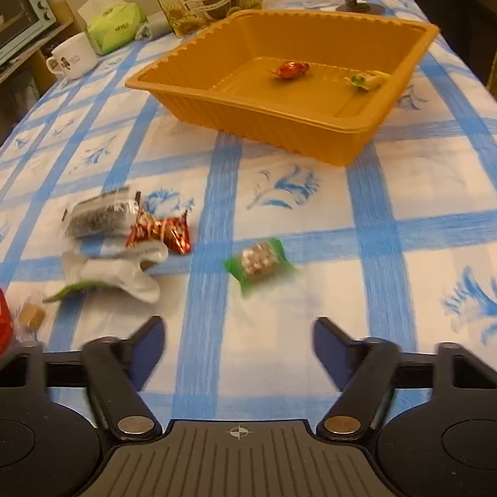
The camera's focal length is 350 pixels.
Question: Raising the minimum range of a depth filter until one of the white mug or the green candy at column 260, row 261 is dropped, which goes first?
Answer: the green candy

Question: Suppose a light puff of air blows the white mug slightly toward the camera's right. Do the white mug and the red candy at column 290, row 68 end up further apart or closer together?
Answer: closer together

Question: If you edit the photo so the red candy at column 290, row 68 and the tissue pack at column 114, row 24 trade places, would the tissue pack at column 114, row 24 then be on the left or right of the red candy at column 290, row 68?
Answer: right

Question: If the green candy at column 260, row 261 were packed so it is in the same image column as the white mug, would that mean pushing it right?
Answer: no

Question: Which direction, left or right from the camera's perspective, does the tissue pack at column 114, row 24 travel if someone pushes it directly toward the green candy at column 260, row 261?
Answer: right

